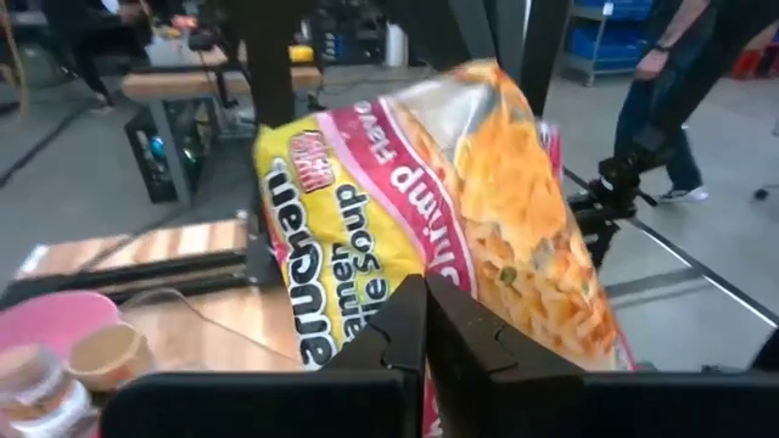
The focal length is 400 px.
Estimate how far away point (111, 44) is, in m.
3.647
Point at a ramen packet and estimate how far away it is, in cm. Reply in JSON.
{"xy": [409, 177], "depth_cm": 11.5}
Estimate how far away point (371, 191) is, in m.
0.114
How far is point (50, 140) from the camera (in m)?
3.236
